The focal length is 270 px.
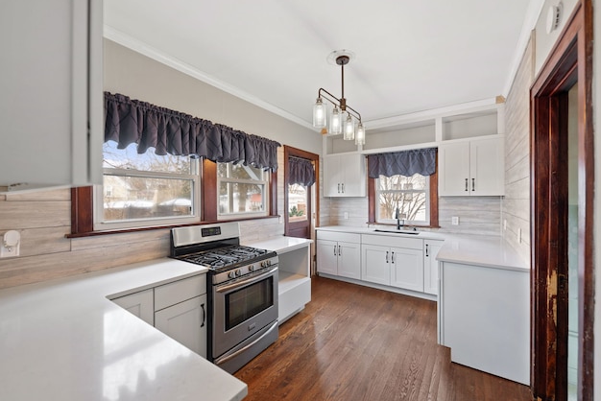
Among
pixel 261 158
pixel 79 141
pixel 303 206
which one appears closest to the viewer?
pixel 79 141

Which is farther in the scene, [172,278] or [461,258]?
[461,258]

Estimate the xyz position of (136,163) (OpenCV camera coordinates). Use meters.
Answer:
(-1.33, -0.30, 2.15)

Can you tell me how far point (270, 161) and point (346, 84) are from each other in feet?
3.97

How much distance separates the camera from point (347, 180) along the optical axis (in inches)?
166

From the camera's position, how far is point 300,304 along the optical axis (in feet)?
9.55

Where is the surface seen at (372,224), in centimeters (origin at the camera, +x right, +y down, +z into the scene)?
(114, 39, 425)

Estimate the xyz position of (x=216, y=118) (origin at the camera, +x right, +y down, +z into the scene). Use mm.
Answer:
(-842, -824, 2652)

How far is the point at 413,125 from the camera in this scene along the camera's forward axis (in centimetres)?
385

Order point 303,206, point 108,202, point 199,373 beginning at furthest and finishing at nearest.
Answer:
point 303,206, point 108,202, point 199,373

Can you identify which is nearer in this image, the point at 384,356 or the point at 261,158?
the point at 384,356

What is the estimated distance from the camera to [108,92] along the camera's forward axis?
72.0 inches

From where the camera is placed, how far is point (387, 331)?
8.53ft

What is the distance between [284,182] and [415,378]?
248 cm

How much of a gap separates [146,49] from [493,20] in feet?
8.25

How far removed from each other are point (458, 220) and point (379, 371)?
2375mm

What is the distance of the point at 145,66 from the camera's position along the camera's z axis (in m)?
2.10

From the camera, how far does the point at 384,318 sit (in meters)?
2.85

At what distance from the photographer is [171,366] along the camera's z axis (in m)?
0.80

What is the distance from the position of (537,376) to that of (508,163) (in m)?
1.99

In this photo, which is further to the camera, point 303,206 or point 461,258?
point 303,206

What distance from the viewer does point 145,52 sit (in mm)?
2069

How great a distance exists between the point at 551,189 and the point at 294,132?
112 inches
